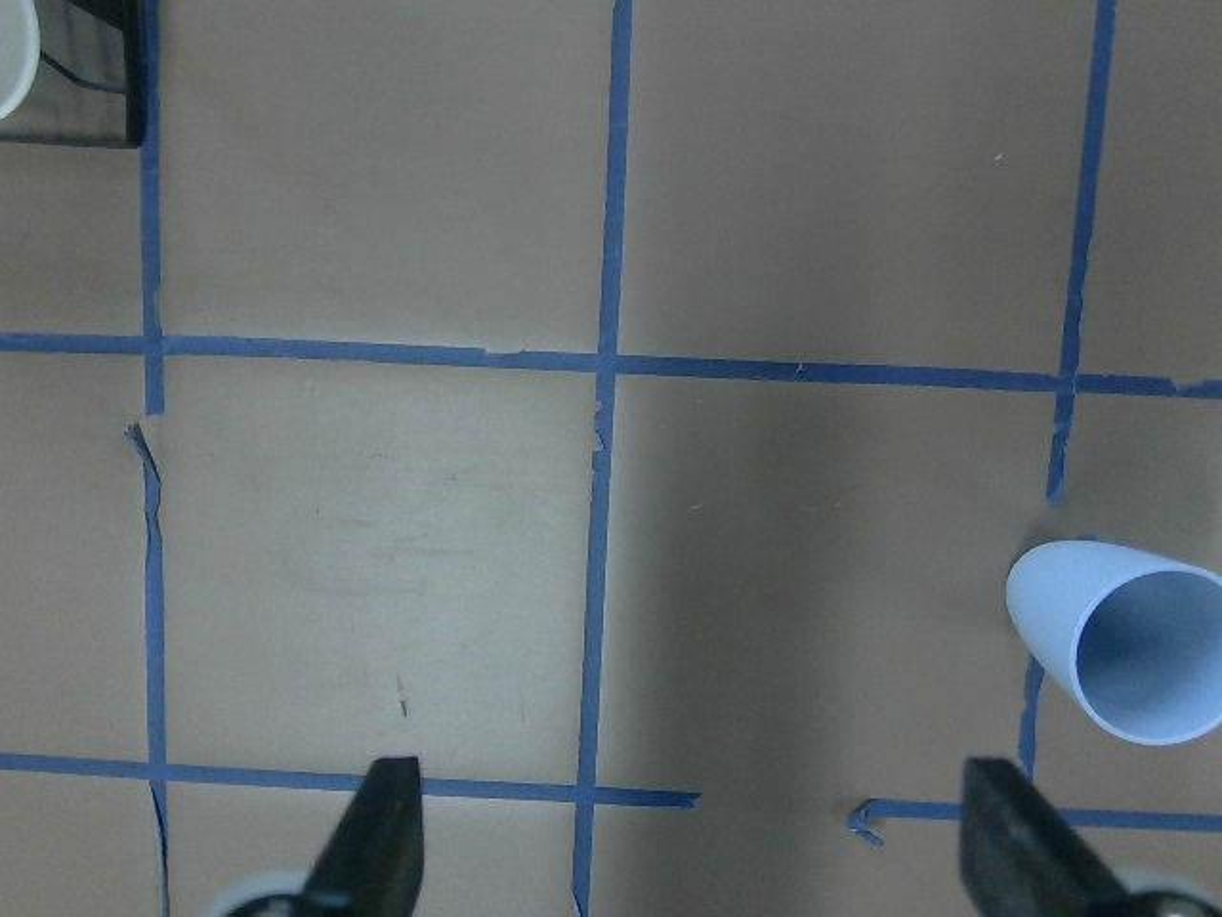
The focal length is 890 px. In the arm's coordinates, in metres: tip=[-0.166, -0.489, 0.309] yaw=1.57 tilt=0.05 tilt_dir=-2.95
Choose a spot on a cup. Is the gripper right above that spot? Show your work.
Cup: at (1121, 621)
Where the gripper would land: (649, 529)
Offset right in the image ≈ 0.242 m
Offset up in the image ≈ -0.050 m
Image right, in the arm's axes = (cos(yaw), sin(yaw)) = (cos(1.57), sin(1.57)) = (0.001, 1.000)
Image up, in the arm's axes = (-sin(yaw), cos(yaw)) = (-1.000, 0.001)
Move = offset right * image right + offset up * image up = 0.242 * (0.001, 1.000) + (-0.050) * (-1.000, 0.001) = (0.050, 0.242) m
New position = tip + move = (-0.166, -0.489) + (0.050, 0.242) = (-0.116, -0.247) m
Distance to move = sqrt(0.050^2 + 0.242^2) = 0.247 m
Lined up (within 0.02 m)? 0.247 >= 0.02, so no
